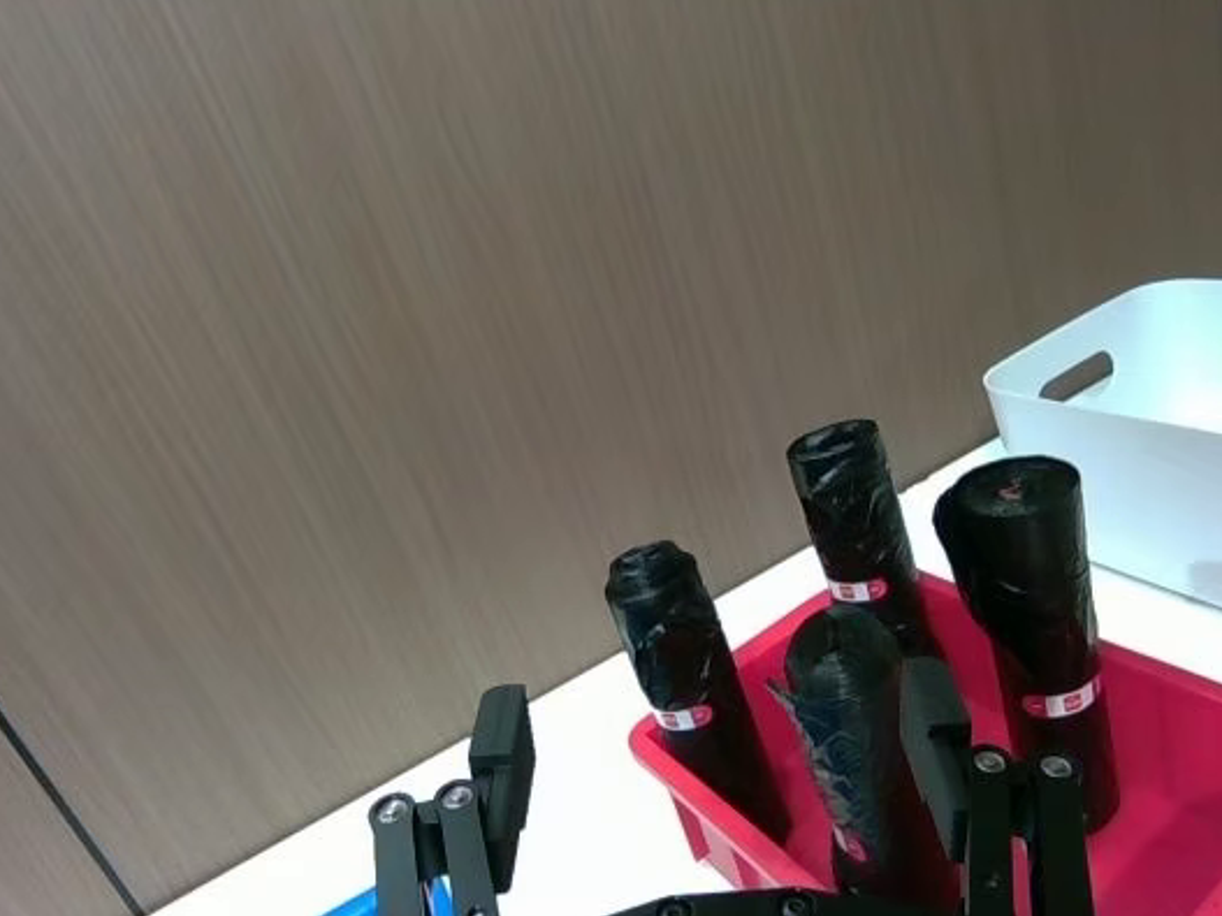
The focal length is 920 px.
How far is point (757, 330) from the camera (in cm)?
63.0
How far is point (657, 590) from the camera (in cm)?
37.9
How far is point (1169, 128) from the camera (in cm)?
77.4
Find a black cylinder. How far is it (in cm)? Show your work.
Position in the image: (657, 594)
Opposite edges: (657, 713), (737, 682)
Size in the image = sqrt((737 - 657)^2 + (713 - 682)^2) = 86 px
Real size: about 3.7 cm
Depth = focal length * real size / size in the image = 920 * 3.7 / 86 = 39.6 cm
